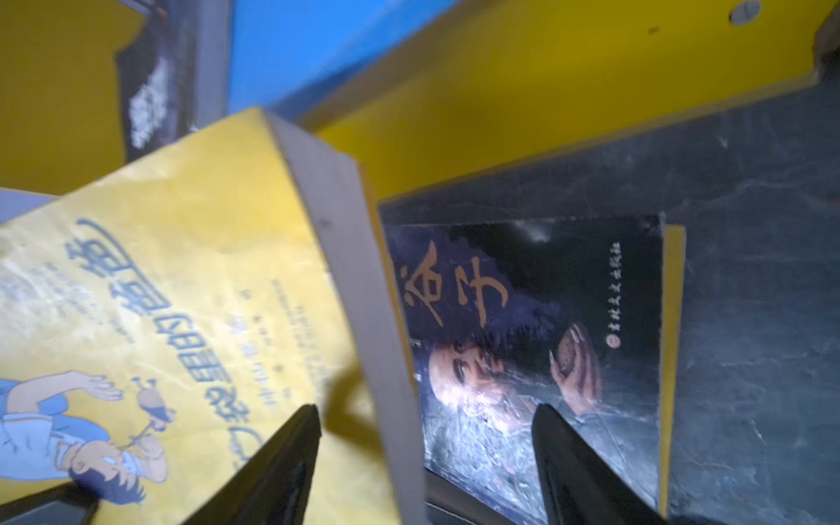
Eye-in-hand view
the cover @ (532, 301) sideways correction: 5.9 centimetres to the right
the book @ (197, 288) sideways correction: 7.1 centimetres to the left
the cover @ (532, 301) forward separation from the fingertips along the approach axis: 6.6 centimetres
Cam-frame TCP up/down to face the book @ (197, 288): Up
the book @ (197, 288) offset from the jaw tips along pointing direction: 1.8 centimetres
